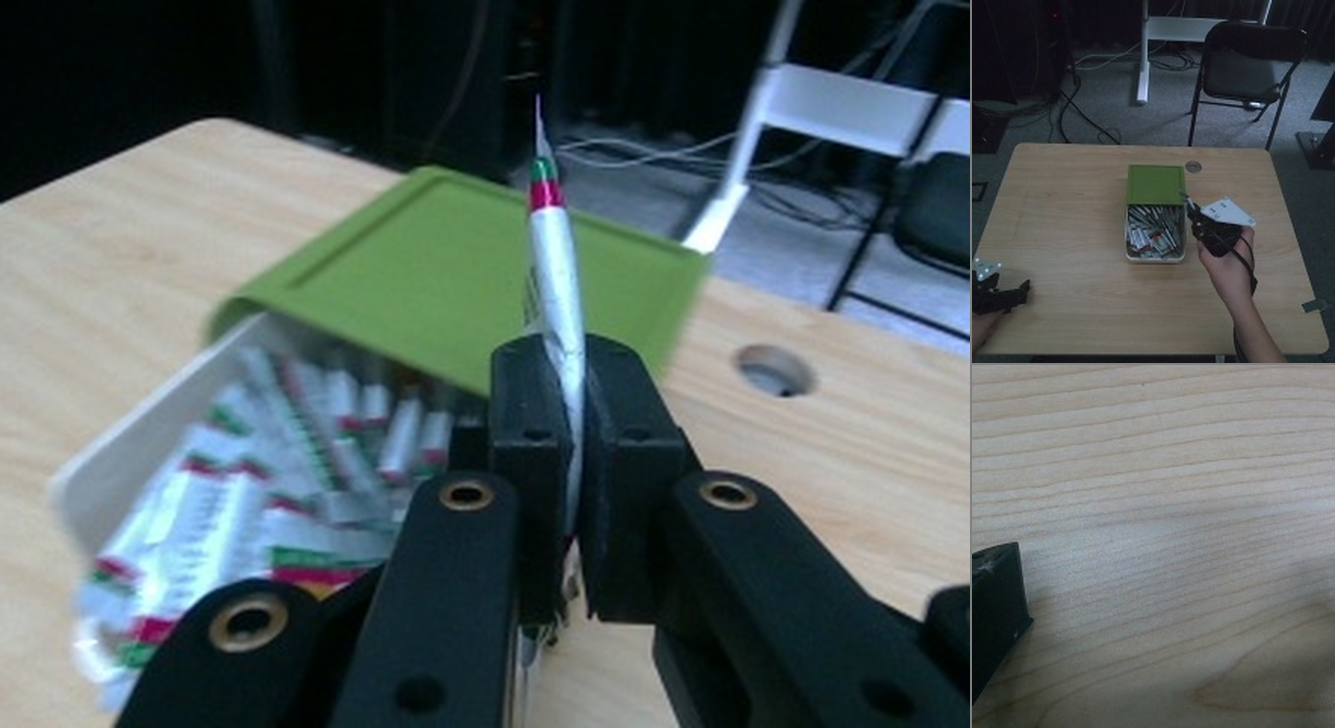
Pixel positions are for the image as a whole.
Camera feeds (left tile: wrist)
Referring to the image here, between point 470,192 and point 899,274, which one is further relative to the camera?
point 899,274

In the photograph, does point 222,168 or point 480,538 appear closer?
point 480,538

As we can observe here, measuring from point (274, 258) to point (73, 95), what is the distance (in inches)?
38.57

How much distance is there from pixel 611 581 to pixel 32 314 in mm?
443

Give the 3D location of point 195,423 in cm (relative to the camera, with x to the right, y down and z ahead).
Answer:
(-9.4, 1.9, 21.4)

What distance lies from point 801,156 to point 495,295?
79.06 inches

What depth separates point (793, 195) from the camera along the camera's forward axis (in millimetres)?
1883

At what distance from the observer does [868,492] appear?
34.4 cm

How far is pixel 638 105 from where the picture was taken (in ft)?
6.715

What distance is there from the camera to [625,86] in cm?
203.7

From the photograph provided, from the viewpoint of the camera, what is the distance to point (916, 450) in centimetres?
37.0

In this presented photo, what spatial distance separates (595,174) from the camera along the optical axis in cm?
190.9

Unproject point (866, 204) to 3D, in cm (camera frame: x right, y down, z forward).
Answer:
(109.5, -45.8, 186.9)

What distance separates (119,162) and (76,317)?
8.65 inches

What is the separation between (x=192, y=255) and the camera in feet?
1.527

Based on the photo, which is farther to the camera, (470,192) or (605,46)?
(605,46)

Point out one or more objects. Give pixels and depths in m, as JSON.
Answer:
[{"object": "green lid", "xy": [459, 280], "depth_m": 0.246}, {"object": "packet", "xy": [553, 274], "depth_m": 0.101}]

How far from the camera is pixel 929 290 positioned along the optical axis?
1.531 meters
